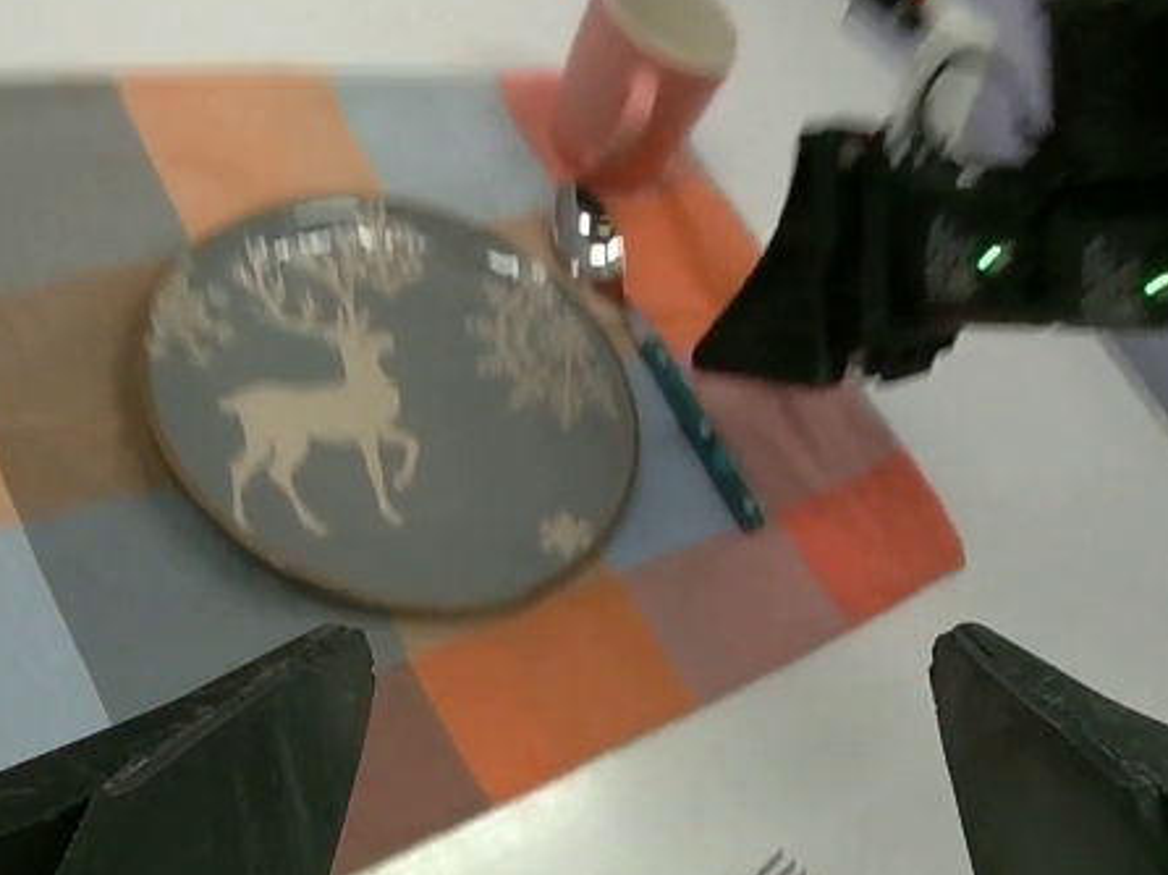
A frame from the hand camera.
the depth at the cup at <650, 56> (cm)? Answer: 50.9
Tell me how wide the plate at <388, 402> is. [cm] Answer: 20.9
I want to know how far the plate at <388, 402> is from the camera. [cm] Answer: 45.1
